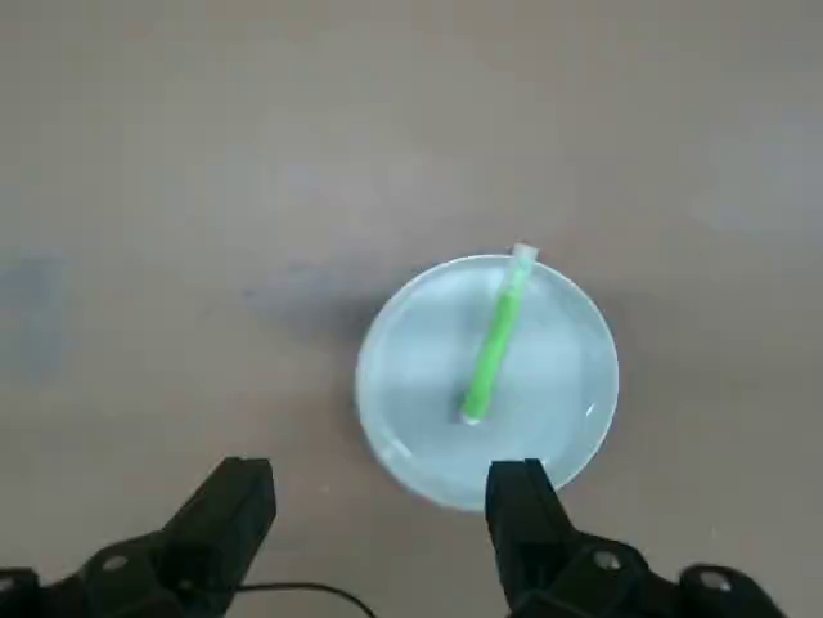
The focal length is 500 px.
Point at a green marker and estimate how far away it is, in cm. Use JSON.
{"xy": [479, 398], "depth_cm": 35.8}
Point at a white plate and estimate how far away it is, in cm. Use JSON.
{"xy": [556, 392], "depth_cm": 36.6}
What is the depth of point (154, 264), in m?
0.352
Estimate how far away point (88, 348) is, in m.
0.355
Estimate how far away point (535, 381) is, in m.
0.365
